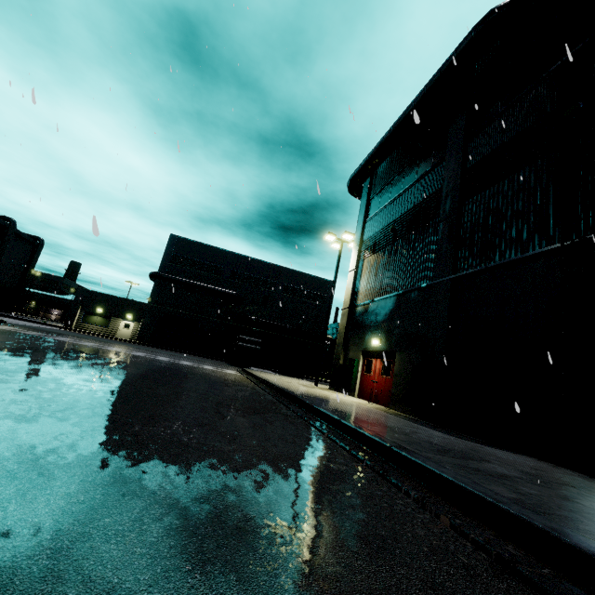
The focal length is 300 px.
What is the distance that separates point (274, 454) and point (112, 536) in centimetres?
235

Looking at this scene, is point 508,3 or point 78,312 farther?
point 78,312

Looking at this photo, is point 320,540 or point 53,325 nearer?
point 320,540

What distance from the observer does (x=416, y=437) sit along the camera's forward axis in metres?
5.87

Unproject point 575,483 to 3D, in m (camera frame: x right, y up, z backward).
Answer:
(4.20, -2.82, -4.50)

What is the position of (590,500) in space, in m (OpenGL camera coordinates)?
(3.60, -2.50, -3.65)

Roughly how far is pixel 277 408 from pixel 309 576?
6180 millimetres

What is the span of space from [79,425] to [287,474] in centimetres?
239

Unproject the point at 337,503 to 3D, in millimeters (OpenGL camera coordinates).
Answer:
(359, -1870, -2701)

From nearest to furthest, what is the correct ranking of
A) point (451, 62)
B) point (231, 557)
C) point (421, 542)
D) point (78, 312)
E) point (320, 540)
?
point (231, 557) → point (320, 540) → point (421, 542) → point (451, 62) → point (78, 312)

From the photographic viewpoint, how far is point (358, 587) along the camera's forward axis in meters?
1.66

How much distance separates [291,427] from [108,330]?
39.0m

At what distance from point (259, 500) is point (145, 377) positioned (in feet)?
23.0

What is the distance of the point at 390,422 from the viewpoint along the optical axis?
7.45 metres

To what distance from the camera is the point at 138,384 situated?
693 cm

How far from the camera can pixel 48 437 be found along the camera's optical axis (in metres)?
2.83

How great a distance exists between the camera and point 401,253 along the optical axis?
14.3 m

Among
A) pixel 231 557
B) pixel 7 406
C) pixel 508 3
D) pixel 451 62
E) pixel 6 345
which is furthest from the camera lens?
pixel 451 62

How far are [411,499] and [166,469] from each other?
252cm

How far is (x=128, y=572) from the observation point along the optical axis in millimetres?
1434

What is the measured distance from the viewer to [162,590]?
4.49 feet

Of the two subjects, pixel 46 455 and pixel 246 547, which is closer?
pixel 246 547

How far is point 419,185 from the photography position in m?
14.2
